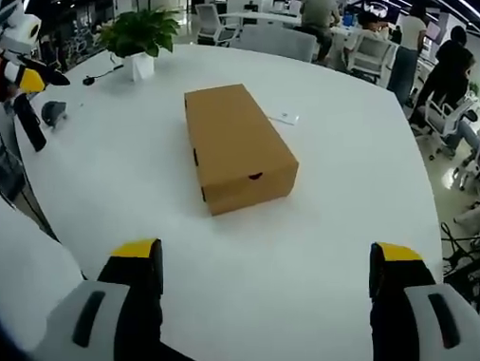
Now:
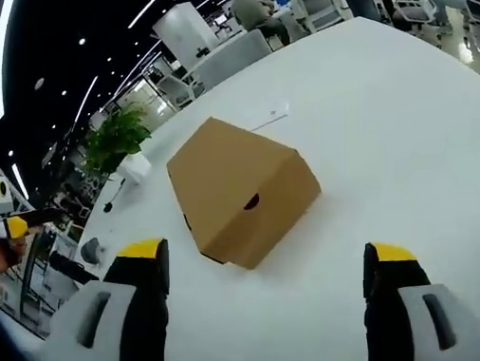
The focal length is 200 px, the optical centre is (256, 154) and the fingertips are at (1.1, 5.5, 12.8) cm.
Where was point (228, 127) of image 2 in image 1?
[253, 104]
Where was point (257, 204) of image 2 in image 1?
[257, 179]
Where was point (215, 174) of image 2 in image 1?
[233, 136]
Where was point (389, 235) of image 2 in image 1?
[318, 250]
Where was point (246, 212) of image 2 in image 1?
[248, 179]
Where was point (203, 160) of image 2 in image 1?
[225, 116]
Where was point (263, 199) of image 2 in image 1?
[261, 178]
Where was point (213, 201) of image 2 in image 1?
[226, 156]
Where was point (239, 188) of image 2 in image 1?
[250, 161]
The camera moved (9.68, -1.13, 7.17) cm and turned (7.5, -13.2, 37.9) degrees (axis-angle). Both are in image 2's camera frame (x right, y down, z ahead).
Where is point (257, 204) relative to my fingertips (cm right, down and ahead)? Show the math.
Match in image 1: (257, 179)
Lens distortion: small
With the camera's turn undone = (257, 179) rotated by (-7.5, 13.2, -37.9) degrees = (326, 184)
Shift in x = 326 - 257 = 69 px
Pixels from centre = 326 - 256 = 70 px
Depth = (focal length * move right - pixels from centre * move ahead) / shift = (200 * 9.68 - 70 * 7.17) / 69 = (1936 - 501.9) / 69 = 1434.1 / 69 = 20.8 cm
Right of the camera = (x - centre x) * depth / focal length = (257 - 256) * 20.8 / 200 = 0.1 cm
Down from the camera = (y - centre y) * depth / focal length = (204 - 154) * 20.8 / 200 = 5.2 cm
Offset = (right, down, depth) - fingertips = (0.1, 5.2, 20.8) - (1.1, 5.5, 12.8) = (-1.0, -0.3, 8.0) cm
Between the fingers? no
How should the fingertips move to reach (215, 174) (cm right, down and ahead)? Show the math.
Match in image 1: (233, 136)
Lens distortion: small
With the camera's turn undone = (233, 136) rotated by (-7.5, 13.2, -37.9) degrees = (278, 164)
Shift in x = 278 - 215 = 63 px
Pixels from centre = 278 - 256 = 22 px
Depth = (focal length * move right - pixels from centre * move ahead) / shift = (200 * 9.68 - 22 * 7.17) / 63 = (1936 - 157.74) / 63 = 1778.26 / 63 = 28.2 cm
Right of the camera = (x - centre x) * depth / focal length = (215 - 256) * 28.2 / 200 = -5.8 cm
Down from the camera = (y - centre y) * depth / focal length = (174 - 154) * 28.2 / 200 = 2.8 cm
Offset = (right, down, depth) - fingertips = (-5.8, 2.8, 28.2) - (1.1, 5.5, 12.8) = (-6.9, -2.7, 15.4) cm
Between the fingers? no
